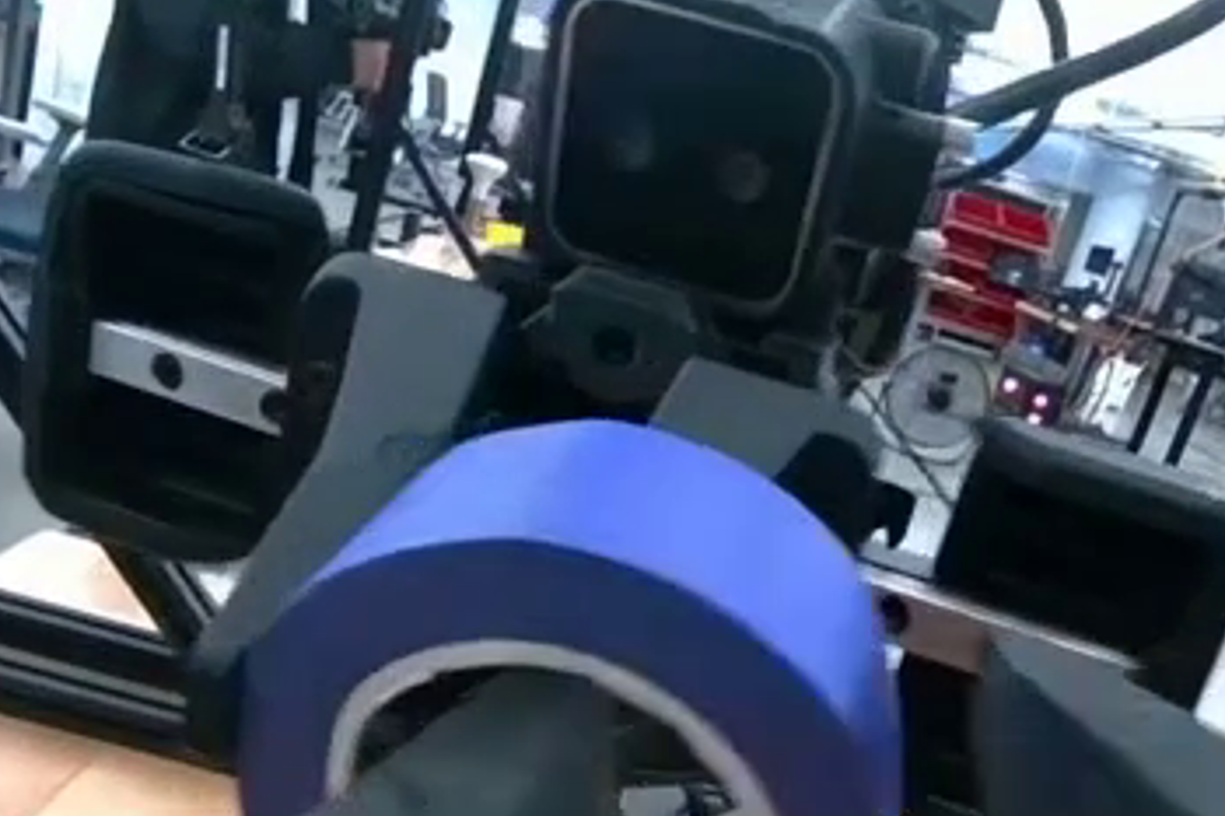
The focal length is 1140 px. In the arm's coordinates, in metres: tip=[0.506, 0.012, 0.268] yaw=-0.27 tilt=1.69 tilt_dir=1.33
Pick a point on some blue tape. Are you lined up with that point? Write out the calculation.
Blue tape: at (589, 541)
Spot straight below the gripper: (807, 676)
Offset right in the picture ≈ -0.024 m
Offset up in the picture ≈ -0.011 m (measured parallel to the ground, though from here the point appears above the landing spot)
Picture right, in the arm's axes = (cos(yaw), sin(yaw)) = (cos(-0.27), sin(-0.27)) = (0.964, -0.267)
Picture up, in the arm's axes = (-sin(yaw), cos(yaw)) = (0.267, 0.964)
Move = offset right · picture right + offset up · picture up = -0.024 · (0.964, -0.267) + (-0.011) · (0.267, 0.964) = (-0.026, -0.004) m
Goal = tip + move = (0.506, 0.012) + (-0.026, -0.004) = (0.480, 0.008) m
Distance to move = √((-0.026)² + (-0.004)²) = 0.026 m
Lined up (within 0.02 m)? 0.026 ≥ 0.02, so no
